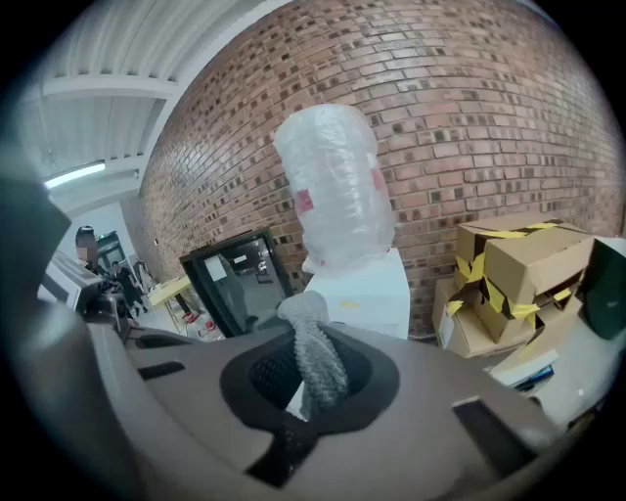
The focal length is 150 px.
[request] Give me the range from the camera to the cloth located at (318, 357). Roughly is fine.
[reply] 8 cm.
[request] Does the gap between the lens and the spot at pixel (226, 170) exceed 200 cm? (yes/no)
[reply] No.
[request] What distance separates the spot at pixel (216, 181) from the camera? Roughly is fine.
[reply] 84 cm.
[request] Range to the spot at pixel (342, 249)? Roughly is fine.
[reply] 38 cm.
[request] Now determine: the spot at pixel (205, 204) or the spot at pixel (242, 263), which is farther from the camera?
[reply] The spot at pixel (205, 204).
